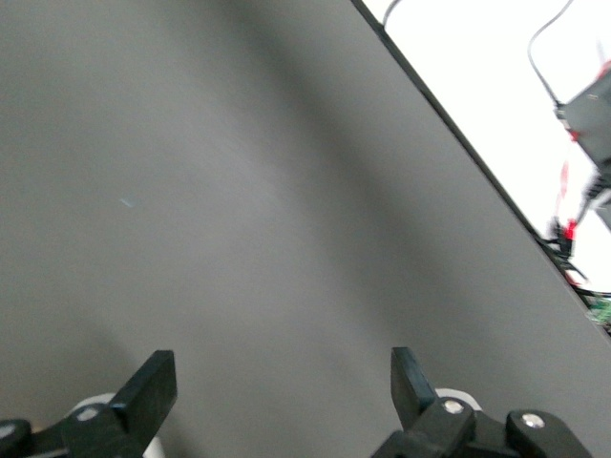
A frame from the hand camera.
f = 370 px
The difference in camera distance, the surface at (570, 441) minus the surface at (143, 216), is -319 millimetres.
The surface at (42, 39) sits 414 millimetres from the camera.
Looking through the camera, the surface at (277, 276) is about 413 millimetres away.
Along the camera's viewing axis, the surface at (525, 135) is 441 millimetres out.
